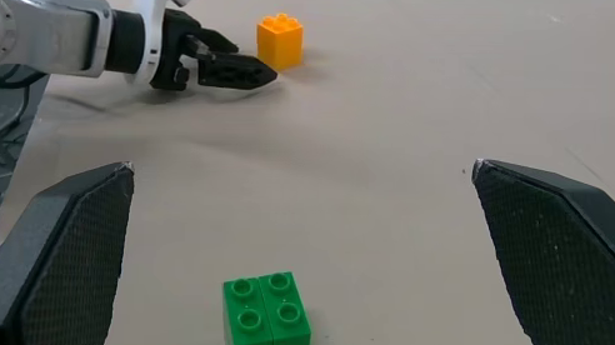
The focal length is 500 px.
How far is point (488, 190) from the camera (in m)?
0.094
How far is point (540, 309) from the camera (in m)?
0.078
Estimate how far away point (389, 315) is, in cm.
23.7
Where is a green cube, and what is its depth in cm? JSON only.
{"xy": [266, 330], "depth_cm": 18.9}
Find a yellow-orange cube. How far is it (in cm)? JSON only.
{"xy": [279, 39], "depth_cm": 44.1}
